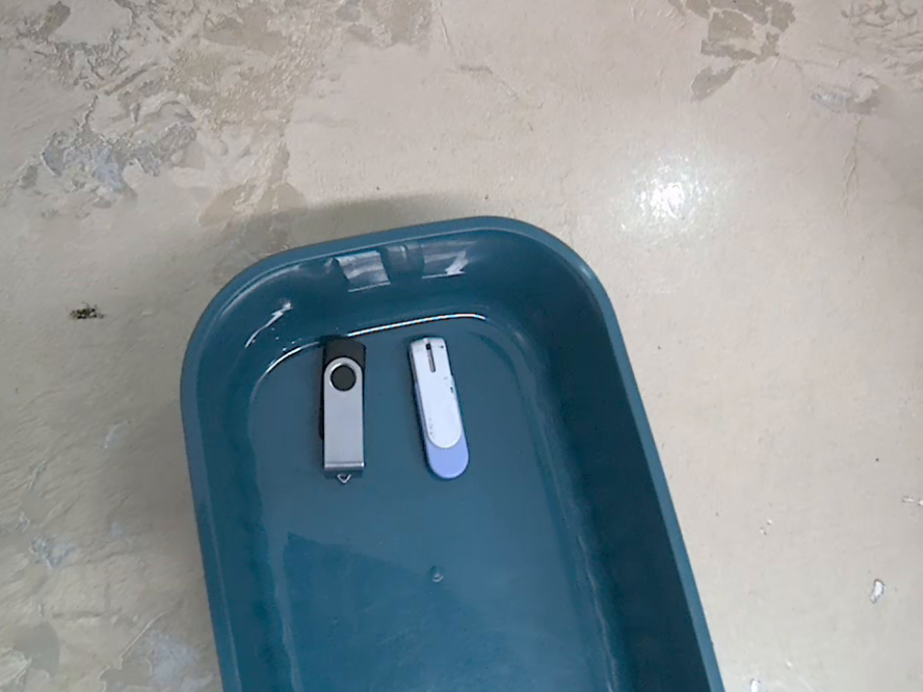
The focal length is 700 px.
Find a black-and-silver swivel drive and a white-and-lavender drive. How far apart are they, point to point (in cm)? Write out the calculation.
Black-and-silver swivel drive: pixel (343, 416), depth ≈ 29.7 cm
White-and-lavender drive: pixel (439, 408), depth ≈ 30.4 cm
Gap across the image ≈ 4.0 cm
Depth gap = 30.4 − 29.7 = 0.7 cm
Straight-line distance = √(gap across the image² + depth gap²) = √(4.0² + 0.7²) = 4.1 cm
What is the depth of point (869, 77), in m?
0.404
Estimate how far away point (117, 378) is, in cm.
29.6
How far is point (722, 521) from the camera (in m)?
0.328
